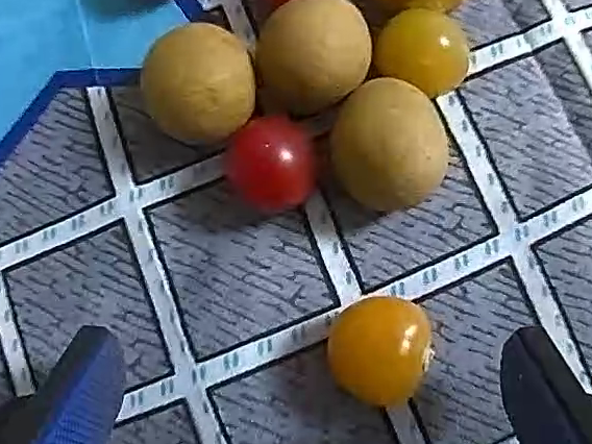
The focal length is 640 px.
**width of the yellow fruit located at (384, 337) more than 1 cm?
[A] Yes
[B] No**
A

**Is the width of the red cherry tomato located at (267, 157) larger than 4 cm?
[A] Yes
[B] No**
B

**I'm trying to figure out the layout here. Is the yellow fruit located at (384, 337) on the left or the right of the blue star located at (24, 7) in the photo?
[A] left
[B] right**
B

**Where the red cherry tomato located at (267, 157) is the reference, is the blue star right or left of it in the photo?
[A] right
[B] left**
B

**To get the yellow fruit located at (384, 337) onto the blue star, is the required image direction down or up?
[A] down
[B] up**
B

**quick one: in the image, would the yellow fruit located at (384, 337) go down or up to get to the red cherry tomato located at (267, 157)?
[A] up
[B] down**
A

